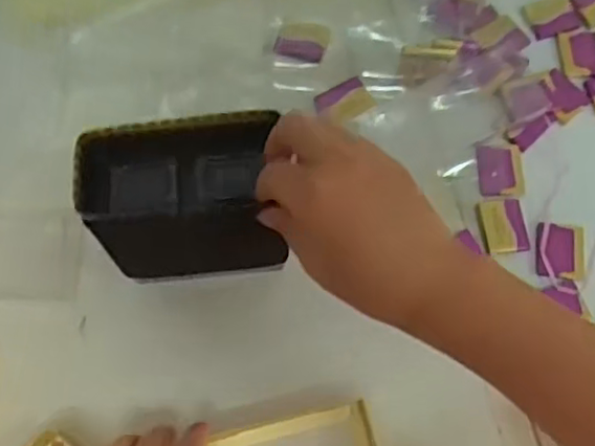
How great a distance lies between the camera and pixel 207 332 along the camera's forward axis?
0.467 meters

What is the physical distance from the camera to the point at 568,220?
51.1cm

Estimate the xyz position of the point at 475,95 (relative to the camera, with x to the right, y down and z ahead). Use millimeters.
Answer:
(137, -98, 535)

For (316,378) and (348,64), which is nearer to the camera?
(316,378)

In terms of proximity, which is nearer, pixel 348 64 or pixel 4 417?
pixel 4 417

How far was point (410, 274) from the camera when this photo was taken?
0.297 metres

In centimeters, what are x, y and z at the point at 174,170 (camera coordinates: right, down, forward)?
(-7.0, -3.0, 38.8)

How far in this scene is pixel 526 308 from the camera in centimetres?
29.1

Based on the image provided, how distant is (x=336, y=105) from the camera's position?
52.7cm

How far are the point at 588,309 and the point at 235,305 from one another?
24.5 cm

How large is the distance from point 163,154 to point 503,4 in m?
0.331

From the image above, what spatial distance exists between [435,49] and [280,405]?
27.8 cm

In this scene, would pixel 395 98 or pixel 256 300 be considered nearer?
pixel 256 300

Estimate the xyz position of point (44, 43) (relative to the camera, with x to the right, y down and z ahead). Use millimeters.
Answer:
(-192, -137, 515)

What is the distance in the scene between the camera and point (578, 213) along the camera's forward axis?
0.513m

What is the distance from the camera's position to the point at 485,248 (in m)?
0.498

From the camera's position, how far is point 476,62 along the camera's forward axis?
0.538 meters

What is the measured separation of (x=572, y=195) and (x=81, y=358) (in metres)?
0.375

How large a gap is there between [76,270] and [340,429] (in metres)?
0.214

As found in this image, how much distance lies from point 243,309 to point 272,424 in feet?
0.257

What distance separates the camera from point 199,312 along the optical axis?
1.539 ft

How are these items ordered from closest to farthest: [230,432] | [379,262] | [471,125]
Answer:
1. [379,262]
2. [230,432]
3. [471,125]

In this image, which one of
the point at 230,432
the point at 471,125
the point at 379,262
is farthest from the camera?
the point at 471,125
